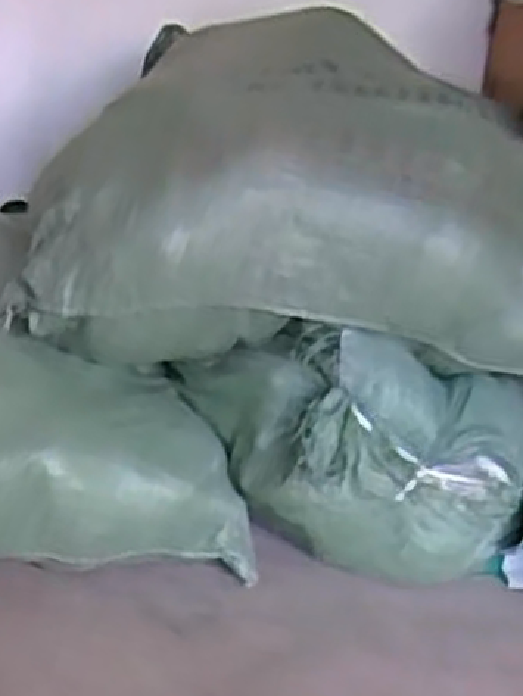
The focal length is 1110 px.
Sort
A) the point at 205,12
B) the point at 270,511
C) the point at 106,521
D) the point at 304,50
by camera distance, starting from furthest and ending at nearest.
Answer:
1. the point at 205,12
2. the point at 304,50
3. the point at 270,511
4. the point at 106,521

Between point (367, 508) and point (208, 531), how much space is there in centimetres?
21.4

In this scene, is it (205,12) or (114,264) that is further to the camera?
(205,12)

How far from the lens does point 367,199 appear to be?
142.2 centimetres

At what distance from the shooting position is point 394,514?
1.451 m

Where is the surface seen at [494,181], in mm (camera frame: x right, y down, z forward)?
(293, -208, 1434)

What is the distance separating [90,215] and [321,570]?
1.876 feet

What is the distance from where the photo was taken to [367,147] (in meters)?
1.456

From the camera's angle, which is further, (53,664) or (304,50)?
(304,50)

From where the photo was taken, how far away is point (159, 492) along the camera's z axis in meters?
1.355

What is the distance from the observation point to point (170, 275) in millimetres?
1416

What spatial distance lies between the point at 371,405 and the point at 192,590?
1.089ft

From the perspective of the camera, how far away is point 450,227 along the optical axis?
140.0 cm

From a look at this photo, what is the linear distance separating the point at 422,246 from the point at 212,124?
12.74 inches

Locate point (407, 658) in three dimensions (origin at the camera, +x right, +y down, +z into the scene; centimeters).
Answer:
(17.6, 37.5, 131.5)

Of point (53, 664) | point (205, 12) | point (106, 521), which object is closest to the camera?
point (53, 664)

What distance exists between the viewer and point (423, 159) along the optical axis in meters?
1.410

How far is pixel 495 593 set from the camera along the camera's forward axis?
1497 mm

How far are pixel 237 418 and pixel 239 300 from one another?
16.1 centimetres

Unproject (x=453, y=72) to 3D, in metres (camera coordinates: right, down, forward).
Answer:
(0.381, -0.546, 2.286)

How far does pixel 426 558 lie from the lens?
4.815ft

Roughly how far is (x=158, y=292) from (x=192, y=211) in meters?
0.119

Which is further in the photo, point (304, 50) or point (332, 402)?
point (304, 50)
